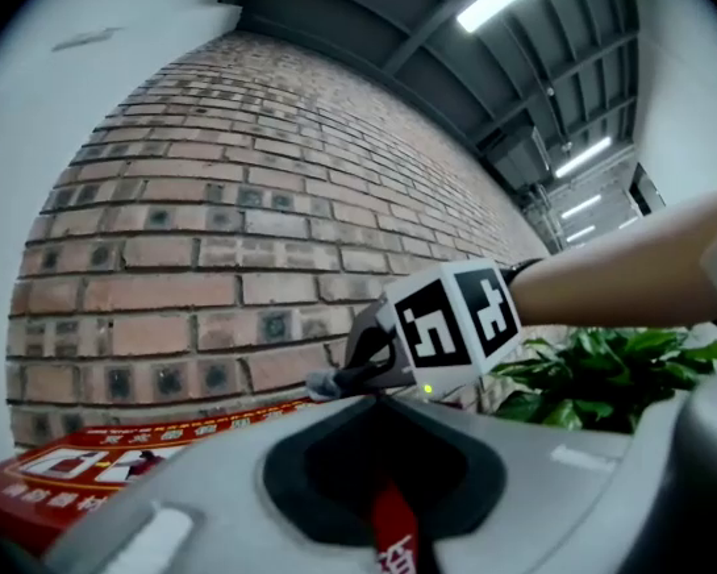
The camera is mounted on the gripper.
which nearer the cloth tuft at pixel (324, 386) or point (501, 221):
the cloth tuft at pixel (324, 386)
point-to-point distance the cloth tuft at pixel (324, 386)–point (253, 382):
103 mm
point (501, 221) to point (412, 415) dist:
1834 mm
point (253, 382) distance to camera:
233 mm
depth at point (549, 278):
127 mm
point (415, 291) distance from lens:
124 mm
